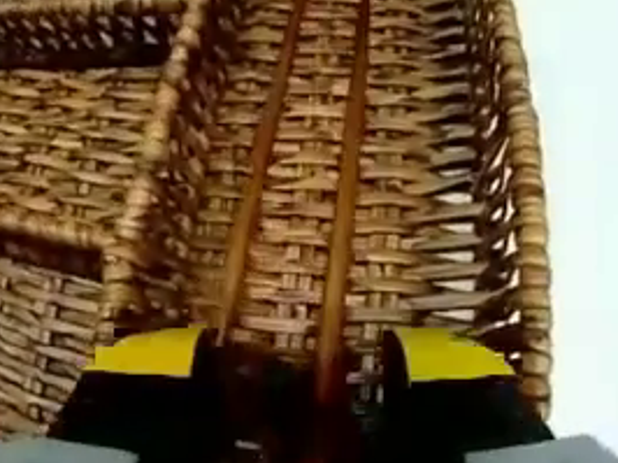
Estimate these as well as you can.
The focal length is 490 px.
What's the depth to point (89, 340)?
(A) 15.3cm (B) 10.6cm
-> A
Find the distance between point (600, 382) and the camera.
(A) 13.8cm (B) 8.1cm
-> A
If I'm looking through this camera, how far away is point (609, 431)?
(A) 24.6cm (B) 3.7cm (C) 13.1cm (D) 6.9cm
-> C
